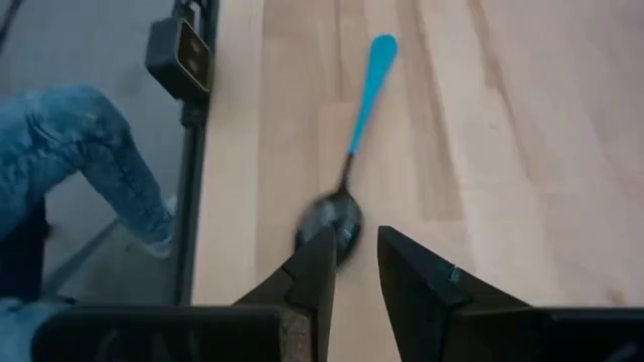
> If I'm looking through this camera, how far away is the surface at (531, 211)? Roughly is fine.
0.20 m
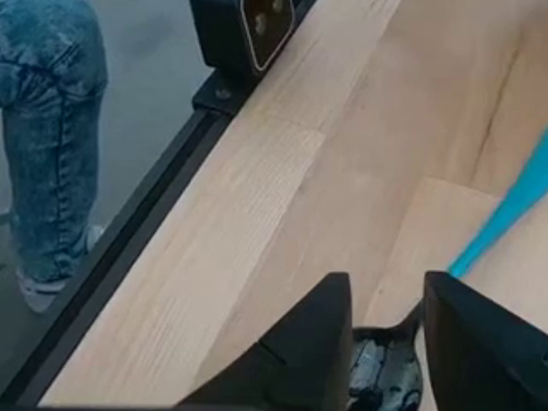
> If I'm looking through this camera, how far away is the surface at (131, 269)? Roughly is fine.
0.23 m
